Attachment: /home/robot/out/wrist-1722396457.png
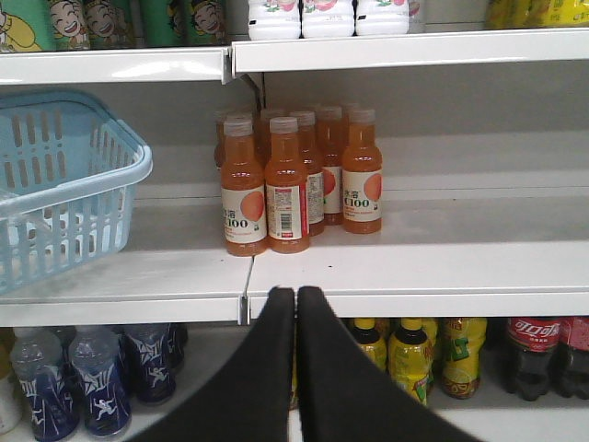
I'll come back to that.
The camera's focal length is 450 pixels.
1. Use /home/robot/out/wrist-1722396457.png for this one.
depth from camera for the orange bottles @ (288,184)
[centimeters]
Roughly 64 centimetres.
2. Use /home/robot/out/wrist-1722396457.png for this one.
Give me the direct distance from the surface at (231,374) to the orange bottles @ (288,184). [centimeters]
Roughly 57 centimetres.
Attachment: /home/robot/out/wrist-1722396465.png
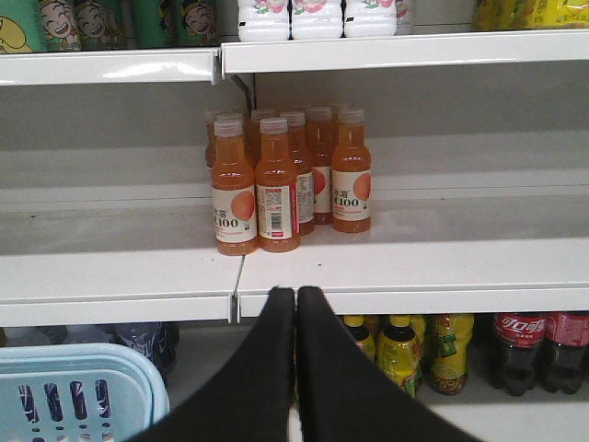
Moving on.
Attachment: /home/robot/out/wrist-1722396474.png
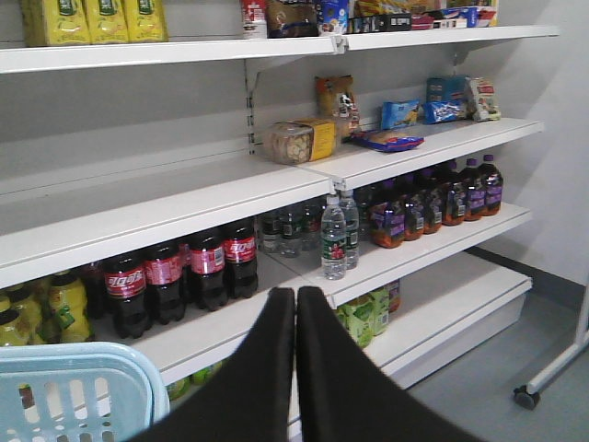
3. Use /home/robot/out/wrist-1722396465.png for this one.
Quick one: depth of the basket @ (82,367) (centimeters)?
Roughly 32 centimetres.
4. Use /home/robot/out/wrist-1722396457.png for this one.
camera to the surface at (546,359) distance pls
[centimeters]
Roughly 75 centimetres.
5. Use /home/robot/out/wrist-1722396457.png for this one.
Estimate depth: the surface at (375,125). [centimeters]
Roughly 85 centimetres.
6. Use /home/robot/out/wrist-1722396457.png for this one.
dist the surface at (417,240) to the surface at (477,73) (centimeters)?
Roughly 33 centimetres.
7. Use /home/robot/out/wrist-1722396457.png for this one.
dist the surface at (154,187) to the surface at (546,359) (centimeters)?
Roughly 75 centimetres.
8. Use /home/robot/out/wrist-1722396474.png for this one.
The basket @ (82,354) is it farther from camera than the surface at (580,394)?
No.
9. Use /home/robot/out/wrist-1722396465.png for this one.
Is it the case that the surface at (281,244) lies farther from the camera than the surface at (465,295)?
Yes.
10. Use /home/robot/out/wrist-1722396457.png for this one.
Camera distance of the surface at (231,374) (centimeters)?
Roughly 8 centimetres.
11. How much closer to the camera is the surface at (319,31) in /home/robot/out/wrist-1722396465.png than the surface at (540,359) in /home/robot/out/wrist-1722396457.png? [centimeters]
20 centimetres.
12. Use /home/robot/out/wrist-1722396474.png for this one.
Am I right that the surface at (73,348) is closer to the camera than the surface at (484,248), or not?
Yes.
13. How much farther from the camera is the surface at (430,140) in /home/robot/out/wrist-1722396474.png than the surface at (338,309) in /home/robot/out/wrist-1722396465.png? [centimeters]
71 centimetres.
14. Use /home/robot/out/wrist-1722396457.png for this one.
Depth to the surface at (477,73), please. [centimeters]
Roughly 80 centimetres.
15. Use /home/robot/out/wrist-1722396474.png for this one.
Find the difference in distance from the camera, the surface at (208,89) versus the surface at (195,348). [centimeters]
Roughly 20 centimetres.
